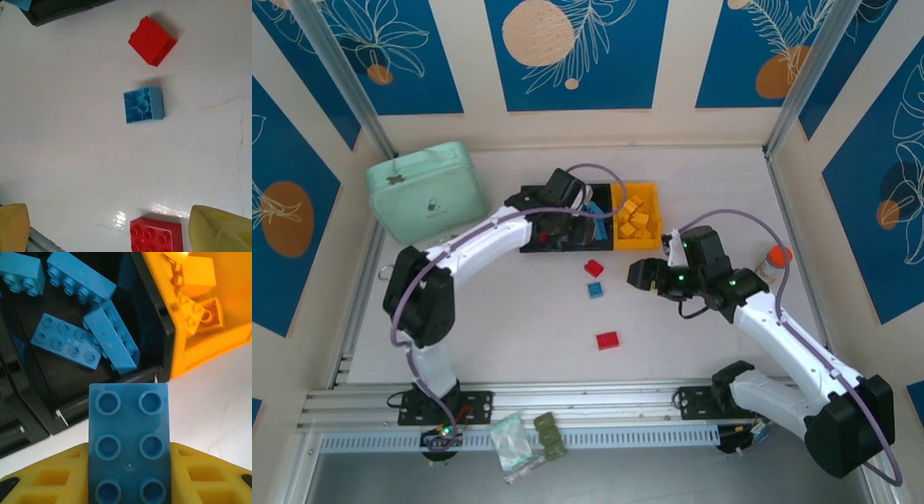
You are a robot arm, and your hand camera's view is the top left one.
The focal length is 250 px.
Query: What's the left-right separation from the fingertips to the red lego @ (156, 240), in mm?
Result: Right by 45 millimeters.
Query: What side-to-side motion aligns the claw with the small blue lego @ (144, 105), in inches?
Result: Right by 1.4 inches.
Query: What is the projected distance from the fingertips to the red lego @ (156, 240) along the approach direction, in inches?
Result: 3.6 inches.
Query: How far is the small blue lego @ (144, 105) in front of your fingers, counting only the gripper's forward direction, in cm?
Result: 16.1 centimeters.
